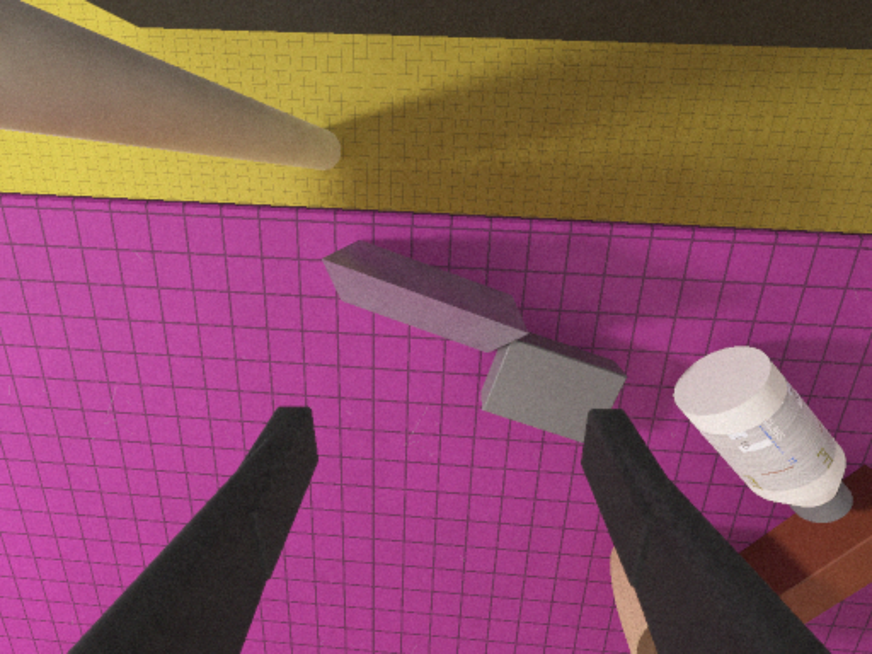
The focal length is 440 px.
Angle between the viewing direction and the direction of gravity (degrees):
18 degrees
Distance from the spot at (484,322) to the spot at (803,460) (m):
0.180 m
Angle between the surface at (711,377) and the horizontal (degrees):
90 degrees
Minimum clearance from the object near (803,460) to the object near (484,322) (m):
0.106 m
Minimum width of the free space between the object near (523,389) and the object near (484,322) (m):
0.004 m
